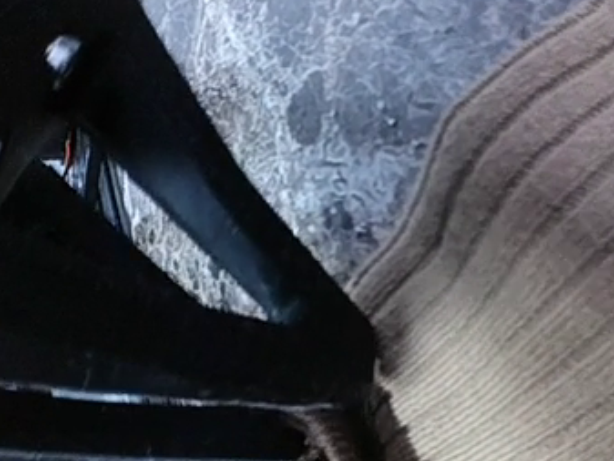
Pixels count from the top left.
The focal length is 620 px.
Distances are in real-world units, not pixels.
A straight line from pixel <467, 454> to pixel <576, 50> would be 5.4 cm long.
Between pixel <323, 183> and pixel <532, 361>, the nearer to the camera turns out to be pixel <532, 361>.
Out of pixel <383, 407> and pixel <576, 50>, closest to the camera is pixel <576, 50>.
